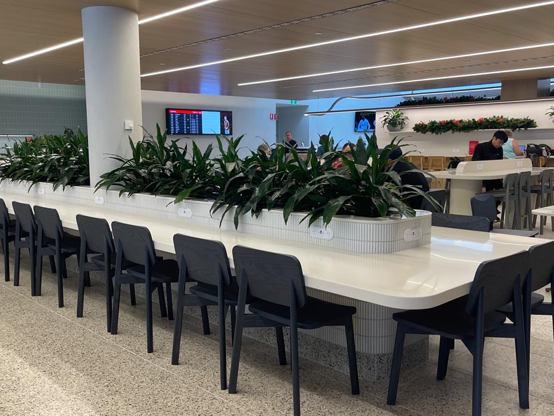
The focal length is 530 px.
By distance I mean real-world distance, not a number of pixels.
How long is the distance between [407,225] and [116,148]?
3.52 meters

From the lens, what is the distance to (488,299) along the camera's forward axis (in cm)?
224

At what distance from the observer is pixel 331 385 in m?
2.88

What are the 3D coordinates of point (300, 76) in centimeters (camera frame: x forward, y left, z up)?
(1046, -46, 259)

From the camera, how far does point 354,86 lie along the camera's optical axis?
12.4 metres

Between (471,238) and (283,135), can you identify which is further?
(283,135)

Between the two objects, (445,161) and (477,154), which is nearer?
(477,154)

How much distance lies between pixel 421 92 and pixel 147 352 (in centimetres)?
1333

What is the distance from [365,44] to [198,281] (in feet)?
17.2

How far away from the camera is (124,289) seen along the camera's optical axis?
4.74 m

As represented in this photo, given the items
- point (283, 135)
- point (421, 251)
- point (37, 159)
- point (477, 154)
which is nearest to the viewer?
point (421, 251)

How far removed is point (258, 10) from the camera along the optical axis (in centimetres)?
536

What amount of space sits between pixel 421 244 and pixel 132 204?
8.85 ft

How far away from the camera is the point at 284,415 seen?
2564 mm

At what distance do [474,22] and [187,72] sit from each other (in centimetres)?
565

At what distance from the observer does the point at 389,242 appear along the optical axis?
2928mm

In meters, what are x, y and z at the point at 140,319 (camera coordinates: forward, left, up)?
(3.99, 1.03, -0.84)

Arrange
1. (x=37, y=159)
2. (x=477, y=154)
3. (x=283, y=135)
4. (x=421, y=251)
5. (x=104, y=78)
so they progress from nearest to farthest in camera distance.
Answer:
(x=421, y=251) → (x=104, y=78) → (x=37, y=159) → (x=477, y=154) → (x=283, y=135)

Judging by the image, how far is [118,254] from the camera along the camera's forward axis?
11.4 feet

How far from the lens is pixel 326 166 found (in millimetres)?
3295

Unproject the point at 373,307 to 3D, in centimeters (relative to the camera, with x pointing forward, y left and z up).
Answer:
(290, -52, -54)

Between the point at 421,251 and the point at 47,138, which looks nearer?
the point at 421,251

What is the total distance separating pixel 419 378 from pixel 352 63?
6685 mm
